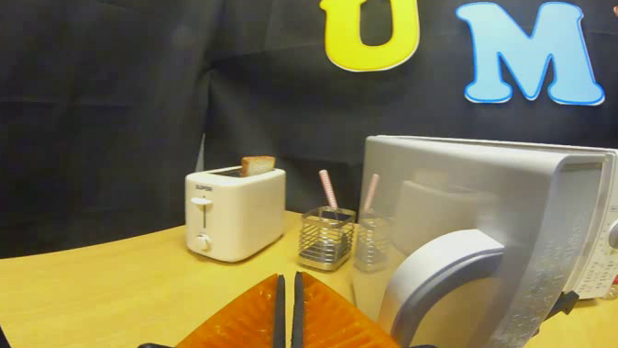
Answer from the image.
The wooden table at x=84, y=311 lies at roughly 25.3 centimetres from the camera.
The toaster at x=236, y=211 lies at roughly 46.2 centimetres from the camera.
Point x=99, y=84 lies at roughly 67.6 centimetres from the camera.
